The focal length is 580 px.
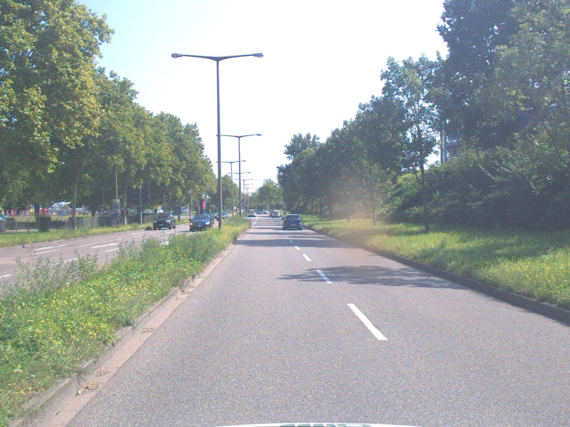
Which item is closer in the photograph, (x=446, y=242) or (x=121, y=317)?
(x=121, y=317)

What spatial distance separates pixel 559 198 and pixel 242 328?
695 inches

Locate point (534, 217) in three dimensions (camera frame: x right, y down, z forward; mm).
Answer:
(10292, 140, 23494)

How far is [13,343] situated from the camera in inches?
219

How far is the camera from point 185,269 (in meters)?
12.2

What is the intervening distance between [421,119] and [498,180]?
635 cm

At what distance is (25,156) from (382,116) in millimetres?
22124

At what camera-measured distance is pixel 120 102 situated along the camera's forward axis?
44.3 meters

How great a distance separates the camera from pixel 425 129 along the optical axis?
30789 mm

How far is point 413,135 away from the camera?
3038cm

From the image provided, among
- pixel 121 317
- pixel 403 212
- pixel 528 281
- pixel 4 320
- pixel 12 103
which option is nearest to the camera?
pixel 4 320

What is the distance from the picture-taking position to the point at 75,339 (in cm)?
566

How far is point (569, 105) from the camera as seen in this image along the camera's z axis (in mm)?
16230

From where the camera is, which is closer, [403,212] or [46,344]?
[46,344]

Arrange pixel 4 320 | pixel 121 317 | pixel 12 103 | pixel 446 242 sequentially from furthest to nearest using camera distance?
pixel 12 103
pixel 446 242
pixel 121 317
pixel 4 320

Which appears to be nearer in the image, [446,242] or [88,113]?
[446,242]

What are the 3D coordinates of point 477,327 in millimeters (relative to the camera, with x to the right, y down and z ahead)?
(2704, 1521, 8017)

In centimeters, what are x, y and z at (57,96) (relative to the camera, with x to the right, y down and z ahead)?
(-1114, -546, 2831)

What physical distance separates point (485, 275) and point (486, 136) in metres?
22.7

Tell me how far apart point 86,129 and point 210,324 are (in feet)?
75.7

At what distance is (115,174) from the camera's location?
2110 inches

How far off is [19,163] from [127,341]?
126 feet

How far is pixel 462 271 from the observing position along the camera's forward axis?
13.3m
